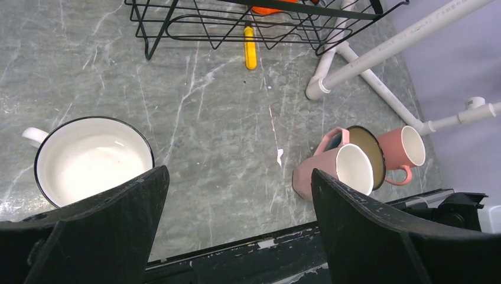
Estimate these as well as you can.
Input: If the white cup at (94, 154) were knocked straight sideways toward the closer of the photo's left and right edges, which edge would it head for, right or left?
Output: left
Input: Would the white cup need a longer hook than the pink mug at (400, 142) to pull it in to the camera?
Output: no
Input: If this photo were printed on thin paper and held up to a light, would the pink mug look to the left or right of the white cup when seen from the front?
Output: right
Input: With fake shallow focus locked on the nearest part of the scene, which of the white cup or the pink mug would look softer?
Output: the pink mug
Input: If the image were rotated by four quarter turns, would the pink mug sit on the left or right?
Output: right
